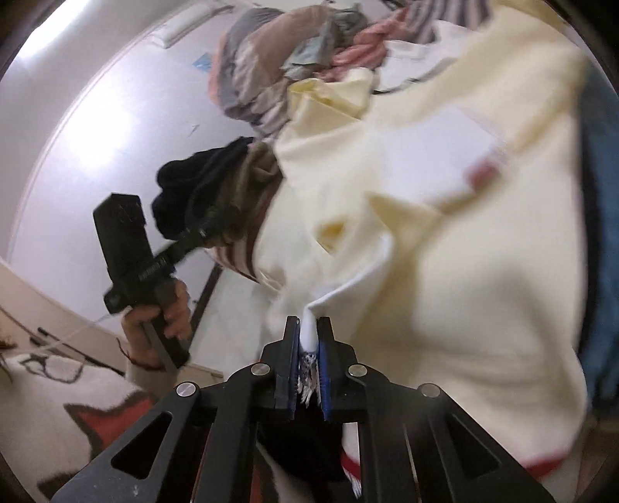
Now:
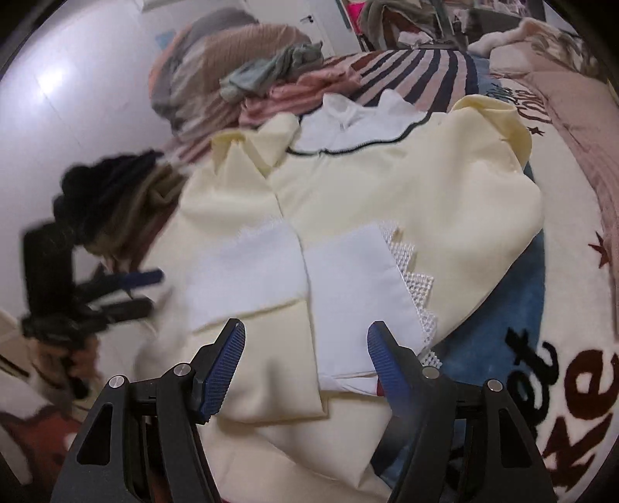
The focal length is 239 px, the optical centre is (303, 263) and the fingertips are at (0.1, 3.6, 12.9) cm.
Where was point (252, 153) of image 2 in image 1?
[337, 99]
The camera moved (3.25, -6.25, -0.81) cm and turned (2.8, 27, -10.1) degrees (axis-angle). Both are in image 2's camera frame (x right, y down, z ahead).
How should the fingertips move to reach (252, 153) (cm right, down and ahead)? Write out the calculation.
Match in image 1: (337, 99)
Lens distortion: too large to triangulate
Depth: about 30.1 cm
Right of the camera: about -7.2 cm
Down from the camera: about -15.2 cm
Offset = (right, down, depth) - fingertips = (-7.2, -15.2, 30.1) - (0.1, 3.6, 12.9) = (-7.3, -18.8, 17.2) cm
Between the fingers? no
